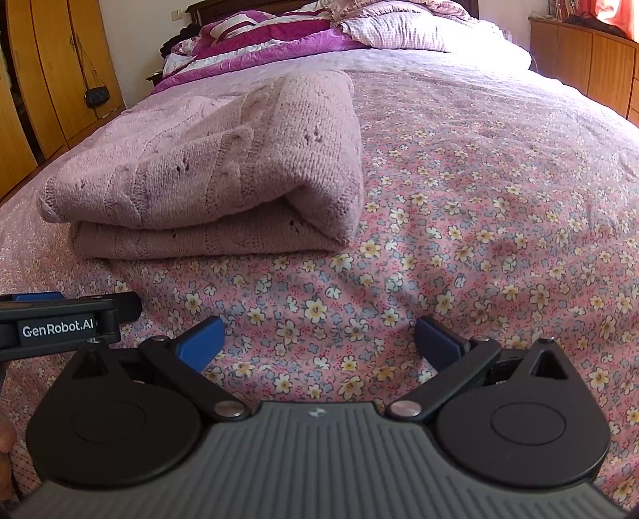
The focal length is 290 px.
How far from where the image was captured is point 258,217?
0.539ft

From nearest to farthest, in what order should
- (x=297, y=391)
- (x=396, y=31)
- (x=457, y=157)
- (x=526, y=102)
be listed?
(x=297, y=391), (x=457, y=157), (x=526, y=102), (x=396, y=31)

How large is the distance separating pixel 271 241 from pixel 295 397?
0.283 feet

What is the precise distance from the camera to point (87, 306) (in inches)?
4.54

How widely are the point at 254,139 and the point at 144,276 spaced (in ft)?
0.381

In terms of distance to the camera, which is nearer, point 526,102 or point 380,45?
point 526,102

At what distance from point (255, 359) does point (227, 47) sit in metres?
1.841

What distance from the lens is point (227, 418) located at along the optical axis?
0.175ft

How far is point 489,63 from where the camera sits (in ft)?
2.653

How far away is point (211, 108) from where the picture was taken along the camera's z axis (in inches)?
10.13

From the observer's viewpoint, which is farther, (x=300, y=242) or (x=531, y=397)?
(x=300, y=242)

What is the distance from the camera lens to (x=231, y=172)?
14.5 centimetres

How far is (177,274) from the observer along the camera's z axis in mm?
175

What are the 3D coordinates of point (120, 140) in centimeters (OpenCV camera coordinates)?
(-16.1, -8.8, 19.0)

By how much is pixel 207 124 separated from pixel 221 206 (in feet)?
0.306

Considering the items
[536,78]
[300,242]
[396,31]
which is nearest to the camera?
[300,242]

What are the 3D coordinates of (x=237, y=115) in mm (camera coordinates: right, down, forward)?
(-58, -95, 189)

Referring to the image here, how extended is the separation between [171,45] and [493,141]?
2.307 meters

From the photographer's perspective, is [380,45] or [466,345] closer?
[466,345]

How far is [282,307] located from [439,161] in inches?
6.50

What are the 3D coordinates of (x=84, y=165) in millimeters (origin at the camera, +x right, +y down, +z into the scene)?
(-167, -60, 157)

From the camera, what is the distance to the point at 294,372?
0.490 ft

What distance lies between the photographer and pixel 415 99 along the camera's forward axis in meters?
0.339
